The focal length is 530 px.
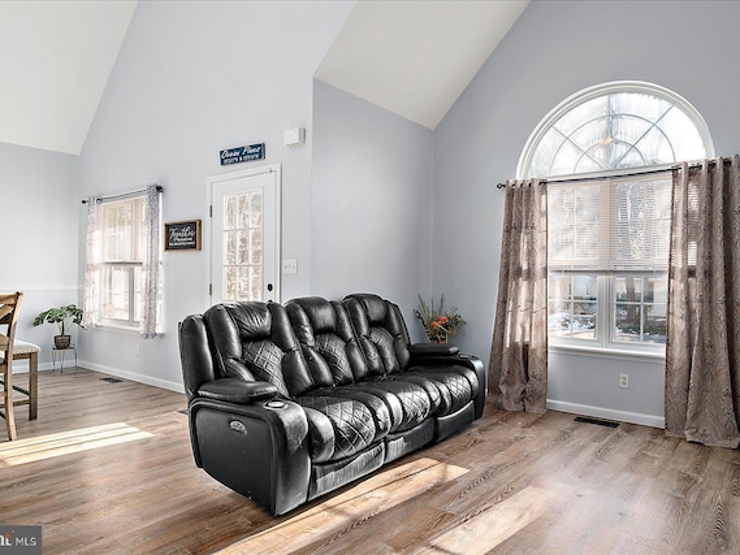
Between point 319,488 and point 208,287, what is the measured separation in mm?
2763

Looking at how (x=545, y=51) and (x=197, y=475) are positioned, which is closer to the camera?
(x=197, y=475)

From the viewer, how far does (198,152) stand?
504cm

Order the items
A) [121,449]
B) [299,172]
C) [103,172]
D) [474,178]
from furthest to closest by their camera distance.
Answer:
[103,172]
[474,178]
[299,172]
[121,449]

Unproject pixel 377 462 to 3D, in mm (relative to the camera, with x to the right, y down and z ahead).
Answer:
(45, 1071, 3067)

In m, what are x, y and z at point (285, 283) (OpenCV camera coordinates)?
(-0.70, 0.05, 4.35)

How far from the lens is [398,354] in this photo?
13.8 feet

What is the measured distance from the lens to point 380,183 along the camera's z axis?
4.81m

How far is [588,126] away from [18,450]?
499cm

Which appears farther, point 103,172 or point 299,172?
point 103,172

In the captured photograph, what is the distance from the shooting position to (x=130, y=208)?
5900 mm

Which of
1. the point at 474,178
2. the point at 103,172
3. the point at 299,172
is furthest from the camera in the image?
the point at 103,172

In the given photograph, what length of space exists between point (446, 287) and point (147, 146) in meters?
3.48

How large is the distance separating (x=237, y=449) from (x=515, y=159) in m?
3.54

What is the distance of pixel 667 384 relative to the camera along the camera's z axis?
398 cm

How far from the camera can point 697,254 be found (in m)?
3.87

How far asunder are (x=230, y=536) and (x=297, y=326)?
4.96 ft

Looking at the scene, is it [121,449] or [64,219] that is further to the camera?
[64,219]

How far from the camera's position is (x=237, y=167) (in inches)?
185

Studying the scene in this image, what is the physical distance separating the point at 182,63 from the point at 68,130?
2.18m

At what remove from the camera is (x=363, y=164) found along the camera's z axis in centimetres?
464

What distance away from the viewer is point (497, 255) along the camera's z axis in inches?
194

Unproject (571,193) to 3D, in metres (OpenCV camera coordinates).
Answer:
(1.75, -0.73, 4.60)
